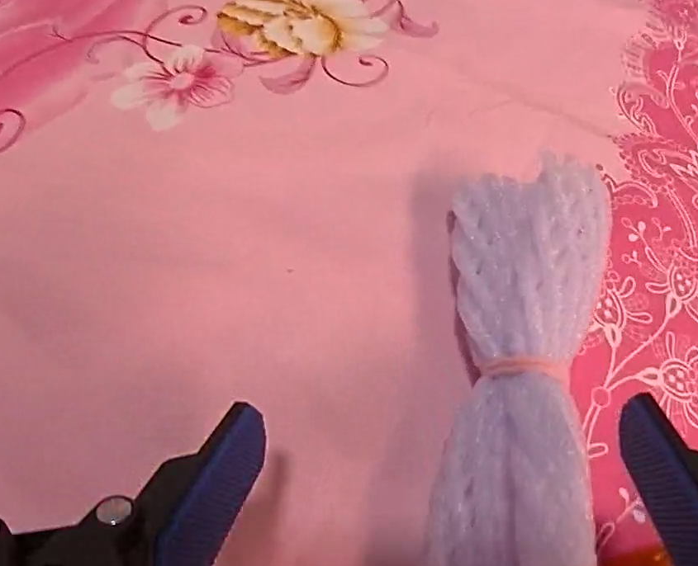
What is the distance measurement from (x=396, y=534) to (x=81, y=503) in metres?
0.098

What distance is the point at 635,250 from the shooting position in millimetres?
190

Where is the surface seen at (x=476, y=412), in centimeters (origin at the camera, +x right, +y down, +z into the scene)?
(3.4, 3.5, 13.1)

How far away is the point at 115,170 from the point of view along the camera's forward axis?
0.196m

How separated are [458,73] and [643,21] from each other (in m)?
0.170

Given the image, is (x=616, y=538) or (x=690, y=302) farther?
(x=690, y=302)

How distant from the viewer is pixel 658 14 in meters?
0.281

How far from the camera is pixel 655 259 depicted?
0.189 meters

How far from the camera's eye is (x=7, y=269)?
16.9cm

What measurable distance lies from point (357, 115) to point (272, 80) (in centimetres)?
4.7

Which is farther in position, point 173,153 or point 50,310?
point 173,153

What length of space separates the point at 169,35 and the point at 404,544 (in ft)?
0.859

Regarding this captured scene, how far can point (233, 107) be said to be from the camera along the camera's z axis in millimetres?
217

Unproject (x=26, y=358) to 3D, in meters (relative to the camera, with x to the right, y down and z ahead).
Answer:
(-0.117, 0.027, 0.154)

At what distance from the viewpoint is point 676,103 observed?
241mm

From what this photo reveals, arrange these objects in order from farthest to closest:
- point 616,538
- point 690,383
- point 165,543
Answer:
point 690,383, point 616,538, point 165,543

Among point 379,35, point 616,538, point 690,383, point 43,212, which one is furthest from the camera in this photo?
point 379,35

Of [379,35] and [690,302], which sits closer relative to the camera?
[690,302]

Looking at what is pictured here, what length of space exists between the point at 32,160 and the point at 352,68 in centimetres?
16.0

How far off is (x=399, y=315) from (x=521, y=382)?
0.054 meters

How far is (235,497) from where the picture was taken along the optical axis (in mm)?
105

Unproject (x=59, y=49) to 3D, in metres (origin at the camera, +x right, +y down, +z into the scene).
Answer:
(-0.173, -0.130, 0.236)

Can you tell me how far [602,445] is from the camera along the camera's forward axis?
151 mm
